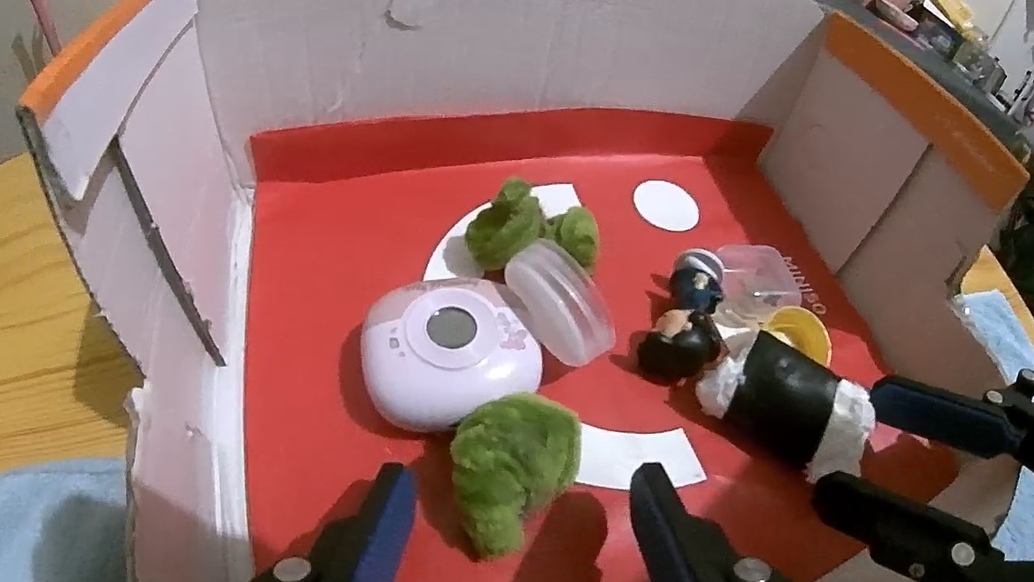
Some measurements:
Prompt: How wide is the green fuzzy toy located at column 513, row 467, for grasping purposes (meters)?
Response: approx. 0.031 m

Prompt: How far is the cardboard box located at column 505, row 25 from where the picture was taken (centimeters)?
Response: approx. 16.4 cm

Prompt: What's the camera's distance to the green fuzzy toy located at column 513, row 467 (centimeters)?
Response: approx. 11.4 cm

